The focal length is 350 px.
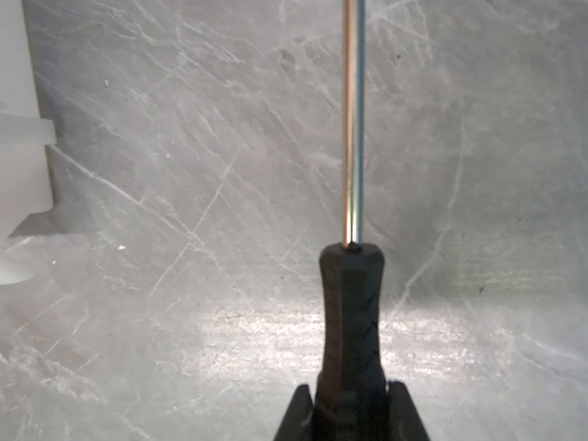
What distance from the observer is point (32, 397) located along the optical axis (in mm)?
204

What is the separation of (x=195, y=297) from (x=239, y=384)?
0.142 feet

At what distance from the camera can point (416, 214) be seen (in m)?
0.140

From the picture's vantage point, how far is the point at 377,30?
0.136 meters

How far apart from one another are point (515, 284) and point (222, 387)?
140 mm

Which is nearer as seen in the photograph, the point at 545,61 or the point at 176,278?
the point at 545,61

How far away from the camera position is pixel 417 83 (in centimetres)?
13.4

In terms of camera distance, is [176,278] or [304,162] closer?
[304,162]

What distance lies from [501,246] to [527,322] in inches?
1.26

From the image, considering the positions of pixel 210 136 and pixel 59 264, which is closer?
pixel 210 136

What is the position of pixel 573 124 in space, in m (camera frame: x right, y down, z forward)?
(0.110, -0.036, 0.119)

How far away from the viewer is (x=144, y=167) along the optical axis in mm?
172

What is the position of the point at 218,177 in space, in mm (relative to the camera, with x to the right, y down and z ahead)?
(-32, -18, 163)

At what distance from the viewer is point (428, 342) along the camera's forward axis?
14.4cm

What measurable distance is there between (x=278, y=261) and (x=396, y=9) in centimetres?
11.1

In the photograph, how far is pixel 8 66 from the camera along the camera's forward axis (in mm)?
170

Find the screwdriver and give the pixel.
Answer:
(351, 310)

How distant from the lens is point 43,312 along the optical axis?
0.645 feet
